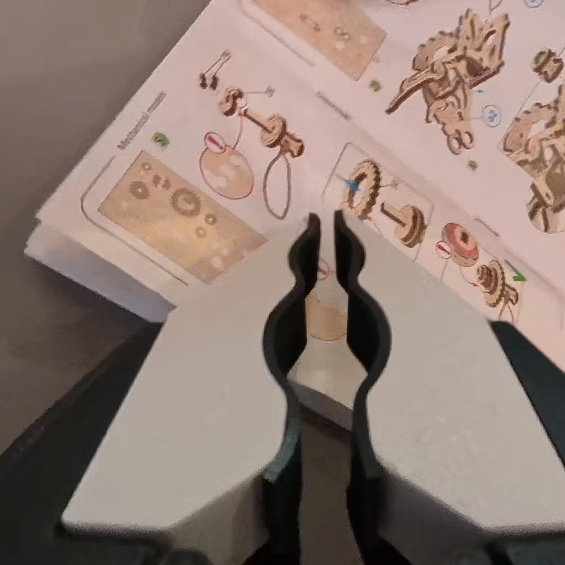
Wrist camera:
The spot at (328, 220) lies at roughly 6.5 in from the camera.
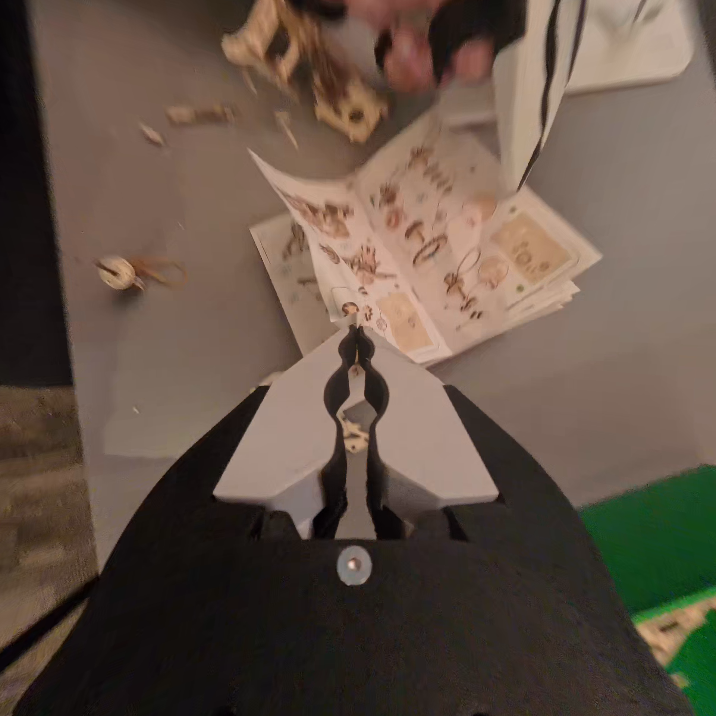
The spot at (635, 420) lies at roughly 9.6 in from the camera.
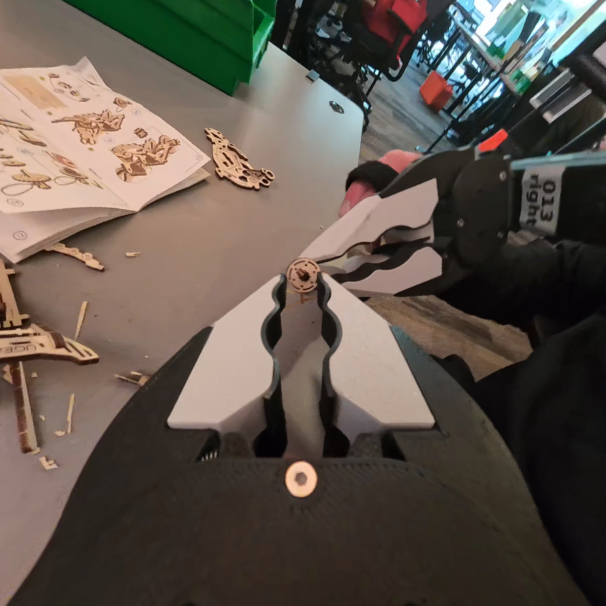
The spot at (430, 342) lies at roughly 55.3 in from the camera.
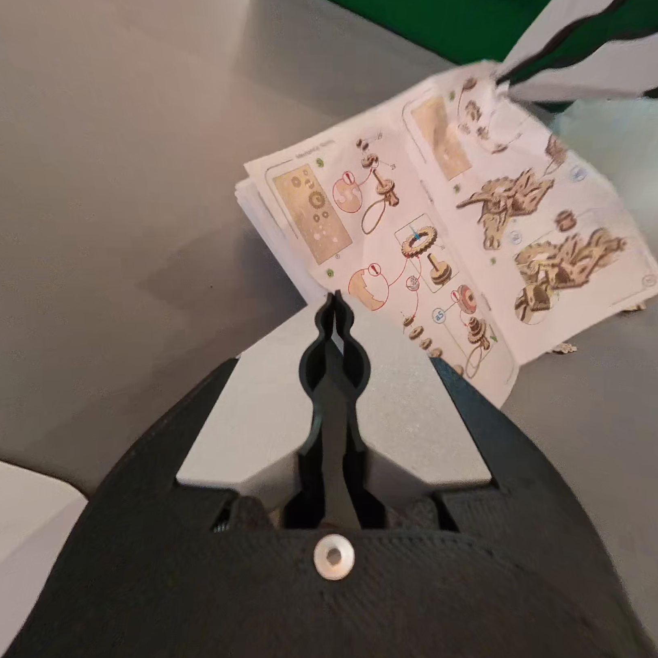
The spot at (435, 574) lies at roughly 1.8 in from the camera.
